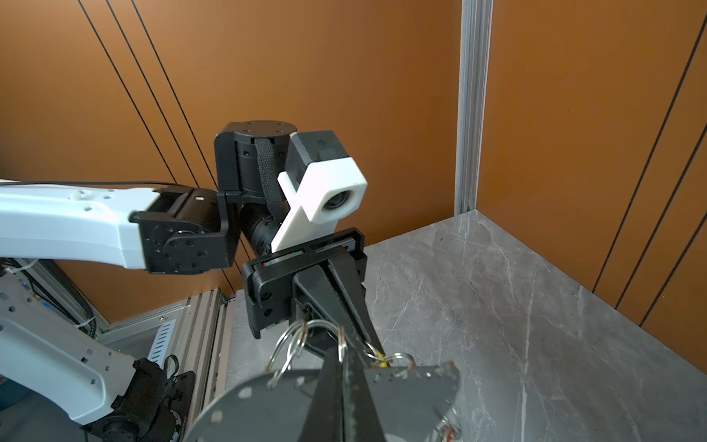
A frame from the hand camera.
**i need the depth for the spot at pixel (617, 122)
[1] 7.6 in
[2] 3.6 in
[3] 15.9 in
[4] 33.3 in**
[3]

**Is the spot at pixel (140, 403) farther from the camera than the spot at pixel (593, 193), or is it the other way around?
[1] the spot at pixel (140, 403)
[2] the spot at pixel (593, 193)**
[2]

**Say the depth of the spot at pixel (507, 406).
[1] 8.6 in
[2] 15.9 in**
[2]

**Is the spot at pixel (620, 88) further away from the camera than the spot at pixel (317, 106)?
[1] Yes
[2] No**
[2]

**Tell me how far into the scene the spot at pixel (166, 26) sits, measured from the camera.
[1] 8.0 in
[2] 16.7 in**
[2]

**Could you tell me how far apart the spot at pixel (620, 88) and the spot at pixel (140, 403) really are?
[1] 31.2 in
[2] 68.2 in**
[1]

